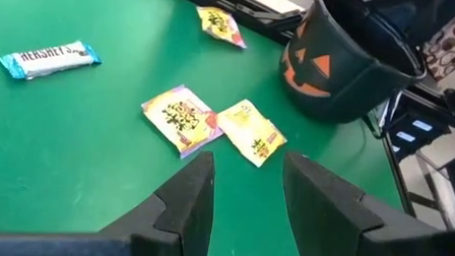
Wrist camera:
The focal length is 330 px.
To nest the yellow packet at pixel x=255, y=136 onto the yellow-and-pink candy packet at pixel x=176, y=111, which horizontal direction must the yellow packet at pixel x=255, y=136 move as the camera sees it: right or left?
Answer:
Left.
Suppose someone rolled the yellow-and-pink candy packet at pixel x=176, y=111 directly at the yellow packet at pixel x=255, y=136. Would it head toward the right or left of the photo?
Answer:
Right.
